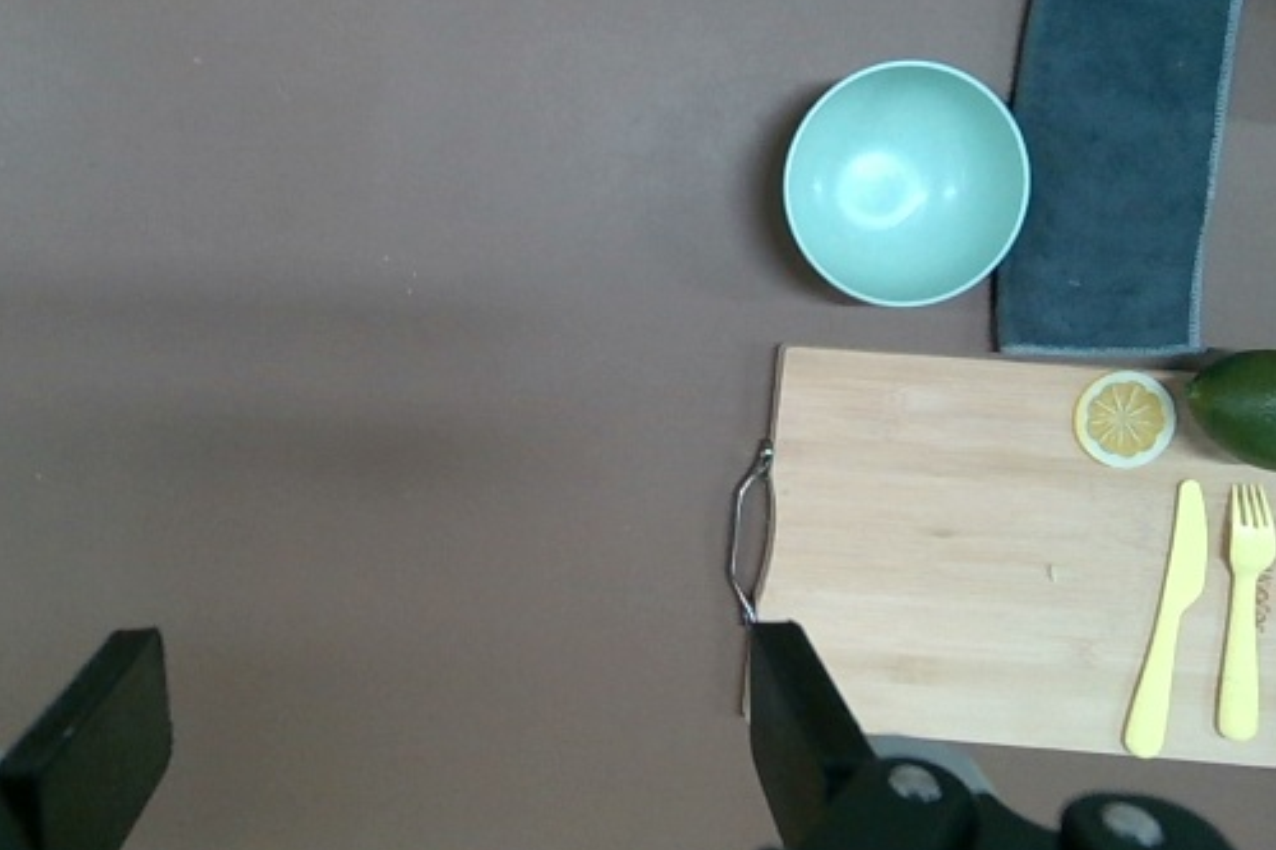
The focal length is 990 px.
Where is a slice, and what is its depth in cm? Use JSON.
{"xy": [1124, 422], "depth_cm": 58.1}
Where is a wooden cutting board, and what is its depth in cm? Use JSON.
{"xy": [965, 567], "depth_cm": 59.3}
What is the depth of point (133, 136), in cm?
59.4
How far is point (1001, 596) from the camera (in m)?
0.594
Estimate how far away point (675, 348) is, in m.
0.597
